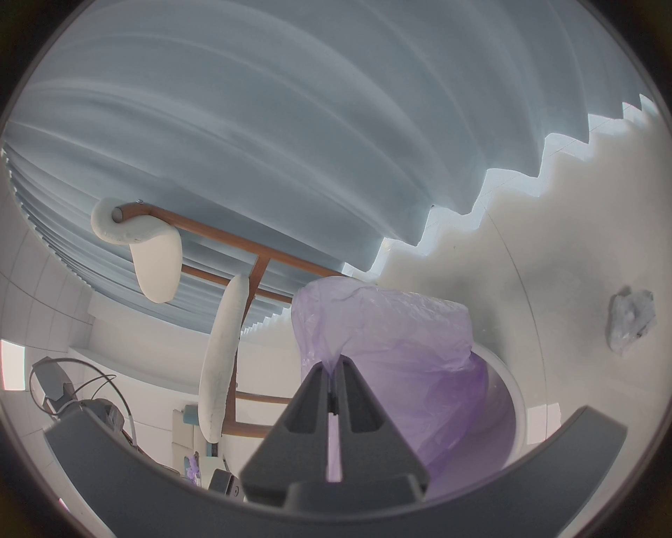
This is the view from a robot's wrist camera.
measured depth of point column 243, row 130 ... 0.230 m
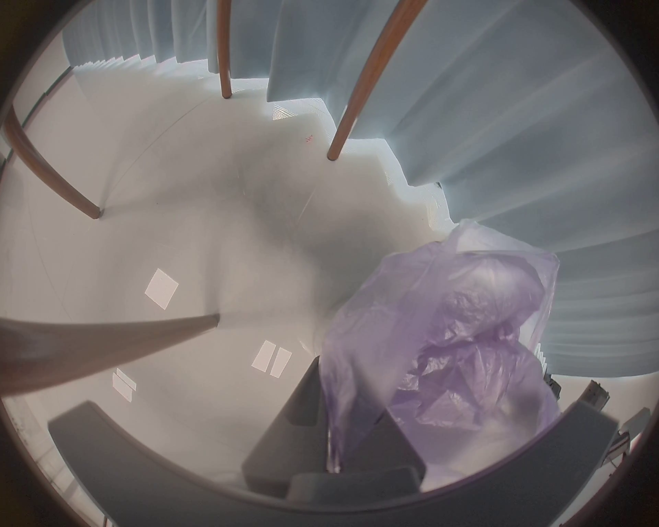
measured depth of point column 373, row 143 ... 0.419 m
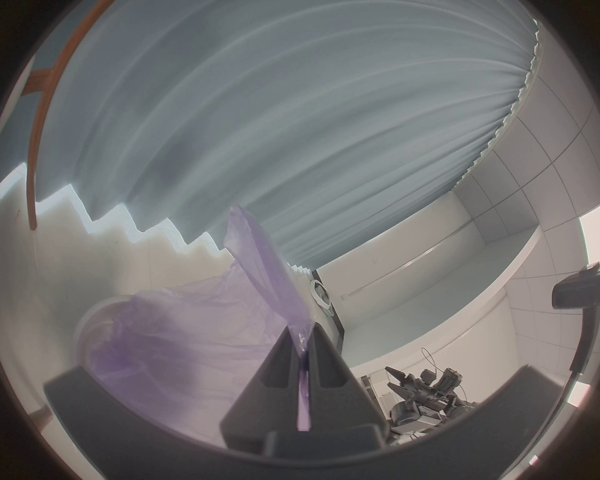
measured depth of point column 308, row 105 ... 0.376 m
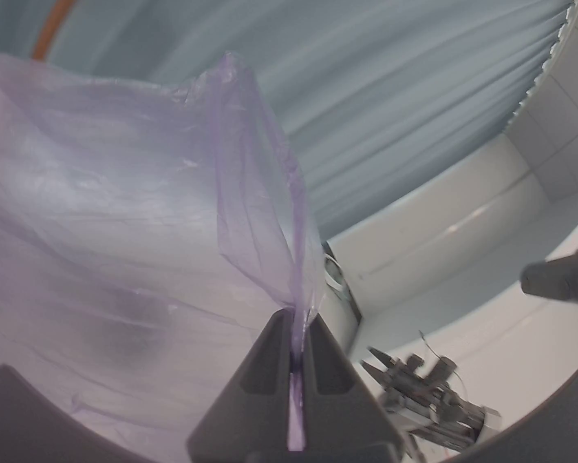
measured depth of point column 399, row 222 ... 2.180 m
